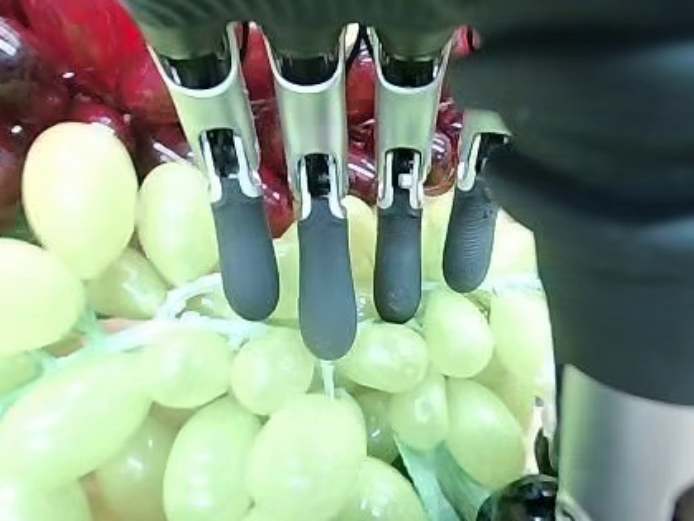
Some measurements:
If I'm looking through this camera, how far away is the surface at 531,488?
I'd say 102 millimetres.
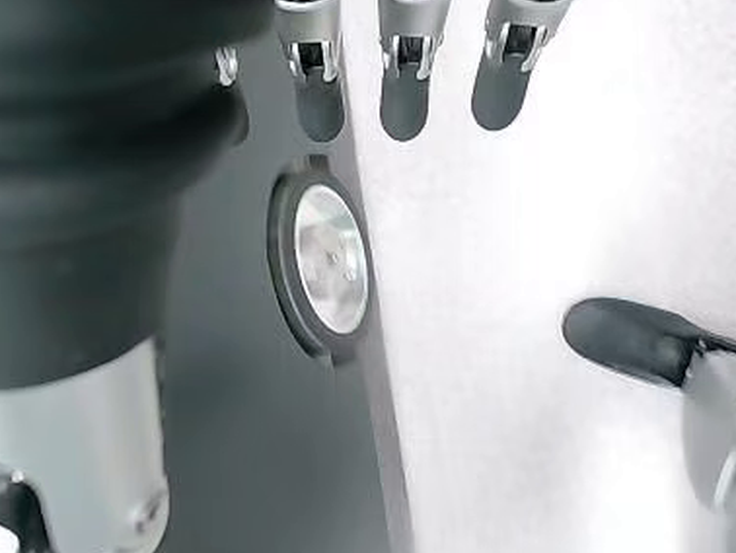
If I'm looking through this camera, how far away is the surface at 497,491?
I'd say 626 millimetres.
